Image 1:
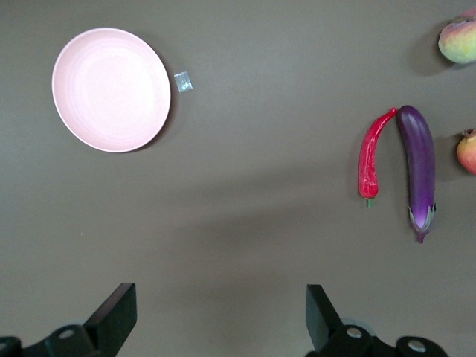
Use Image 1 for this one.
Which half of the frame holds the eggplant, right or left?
right
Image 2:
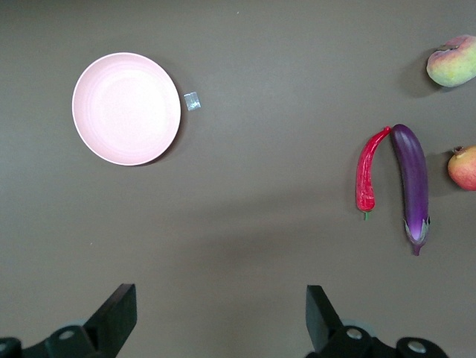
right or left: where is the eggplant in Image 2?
right
